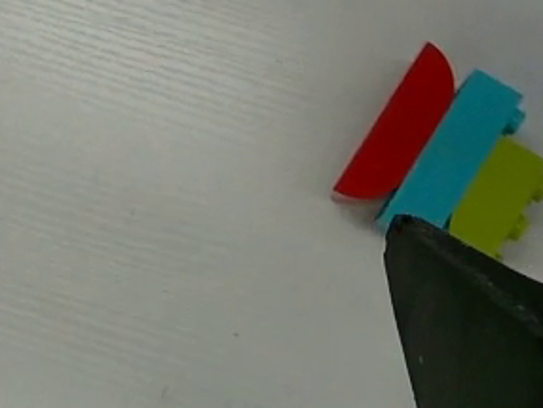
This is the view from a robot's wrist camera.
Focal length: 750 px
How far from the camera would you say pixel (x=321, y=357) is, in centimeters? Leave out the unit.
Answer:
29.1
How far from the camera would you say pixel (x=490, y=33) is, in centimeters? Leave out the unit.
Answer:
29.7
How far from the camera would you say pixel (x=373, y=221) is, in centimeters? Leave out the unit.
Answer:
29.4
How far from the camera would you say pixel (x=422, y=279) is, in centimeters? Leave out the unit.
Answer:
13.2
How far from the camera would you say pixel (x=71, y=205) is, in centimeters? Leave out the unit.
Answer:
29.9
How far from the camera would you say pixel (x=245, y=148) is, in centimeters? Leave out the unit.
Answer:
29.8
